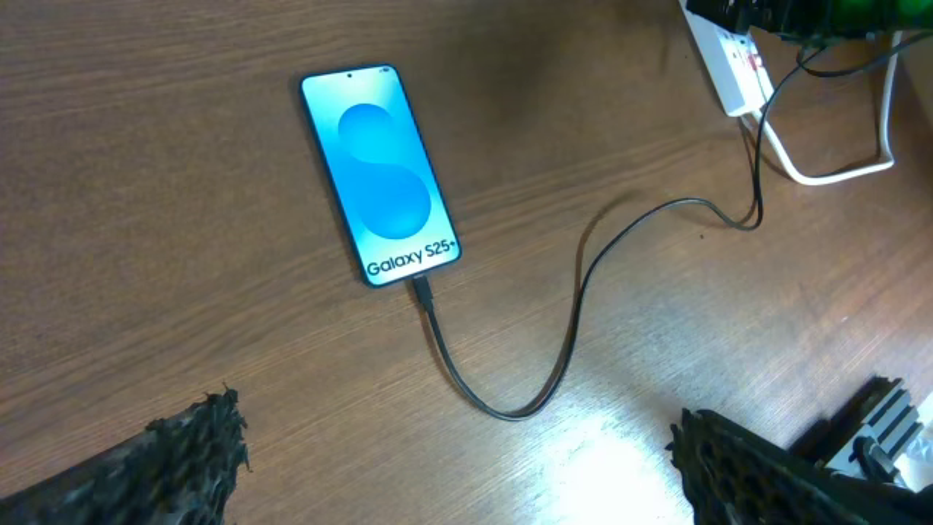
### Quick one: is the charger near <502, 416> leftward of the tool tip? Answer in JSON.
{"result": false}

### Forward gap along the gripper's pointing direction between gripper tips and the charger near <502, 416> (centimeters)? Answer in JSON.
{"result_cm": 19.8}

